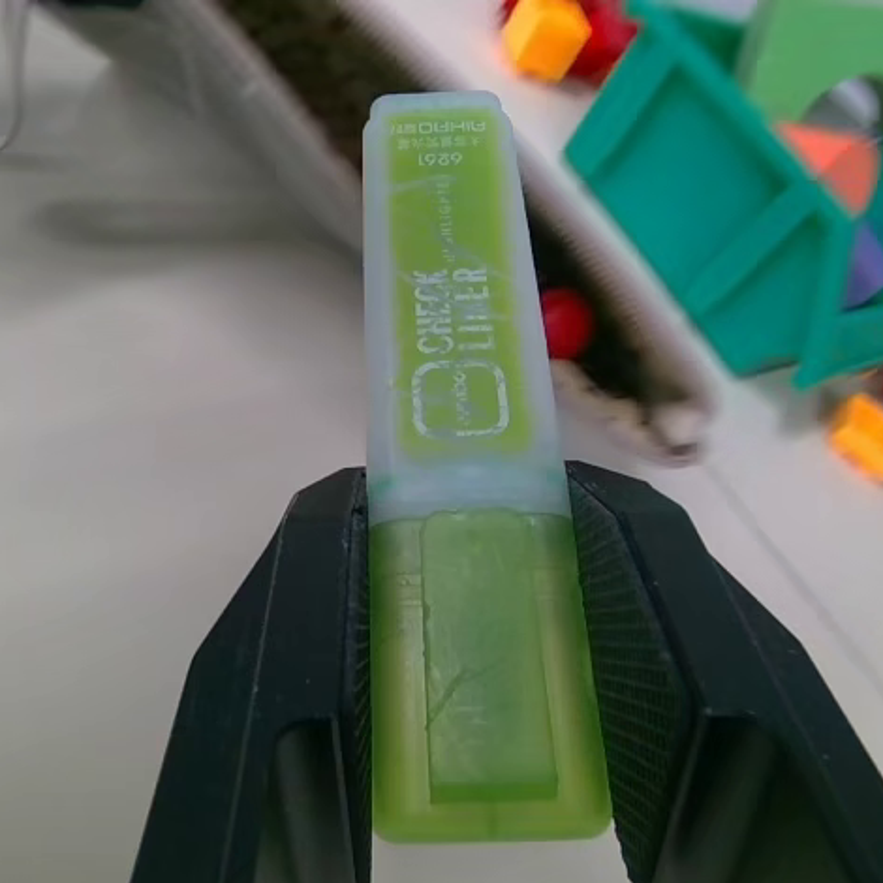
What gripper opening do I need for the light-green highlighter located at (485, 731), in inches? Approximately 1 inch.
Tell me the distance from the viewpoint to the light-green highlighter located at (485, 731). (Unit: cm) Approximately 7 centimetres.
